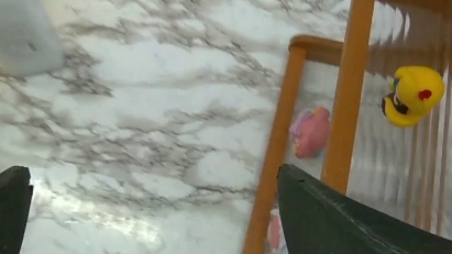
<question>can u tell if the pink toy seen at (310, 129) is left or right of gripper</question>
<answer>right</answer>
<question>The small yellow-haired figurine, left or right of the fingertips, and how much (m)? Positive means right.</question>
<answer>0.188</answer>
<question>How much reach is still needed along the approach axis to get level with the small yellow-haired figurine (m)?</question>
<answer>0.137</answer>
